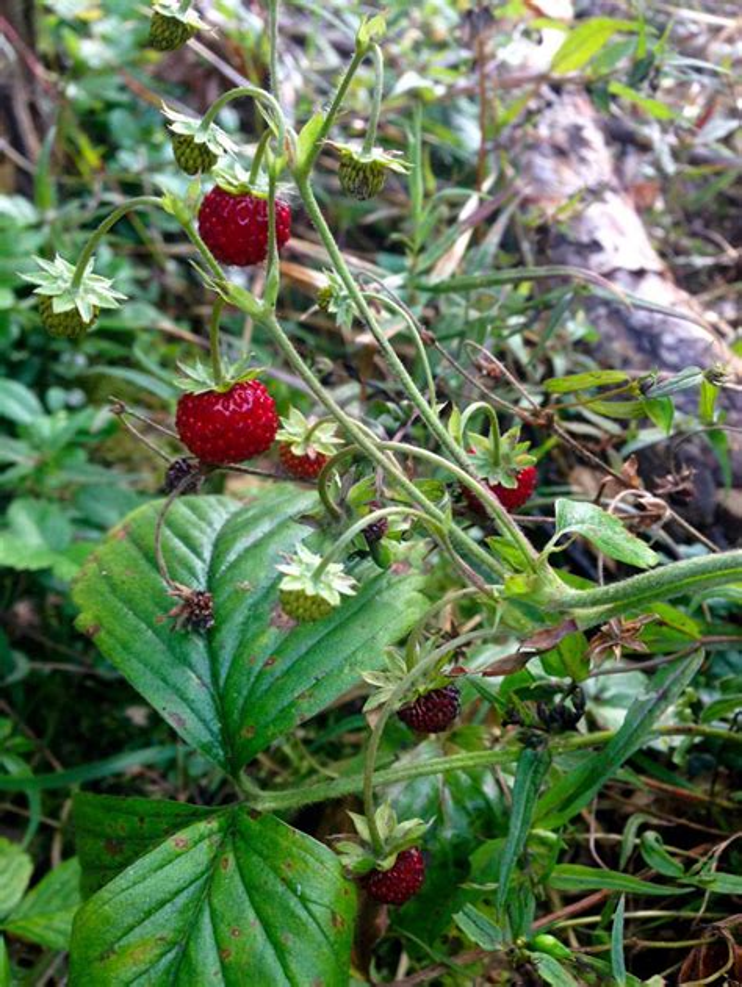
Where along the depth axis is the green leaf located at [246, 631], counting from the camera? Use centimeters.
Depth: 21.7 centimeters.
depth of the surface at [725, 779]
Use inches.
It's 9.1 inches away.
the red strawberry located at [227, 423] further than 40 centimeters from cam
No.
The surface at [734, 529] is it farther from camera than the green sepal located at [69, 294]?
Yes.
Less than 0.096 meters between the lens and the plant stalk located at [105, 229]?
No.
